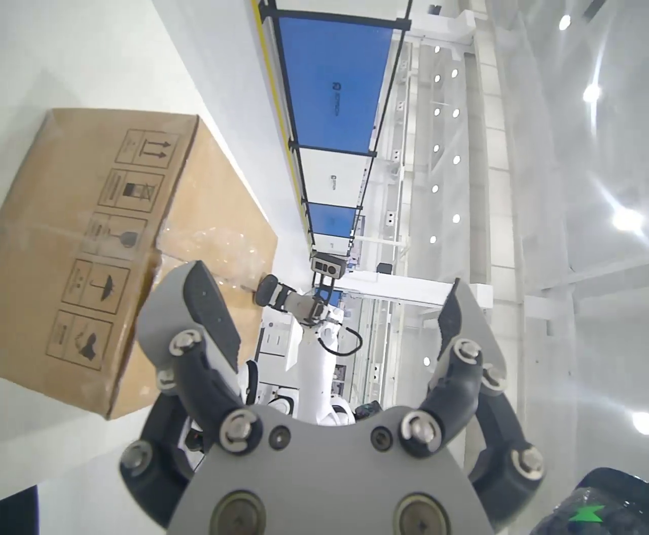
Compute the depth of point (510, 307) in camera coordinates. 432.0 cm.
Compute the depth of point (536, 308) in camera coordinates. 412.6 cm.
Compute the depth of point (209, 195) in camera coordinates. 22.7 cm.
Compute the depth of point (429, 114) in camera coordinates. 649.1 cm.
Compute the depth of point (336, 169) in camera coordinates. 340.0 cm.
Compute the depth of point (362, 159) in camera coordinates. 316.5 cm.
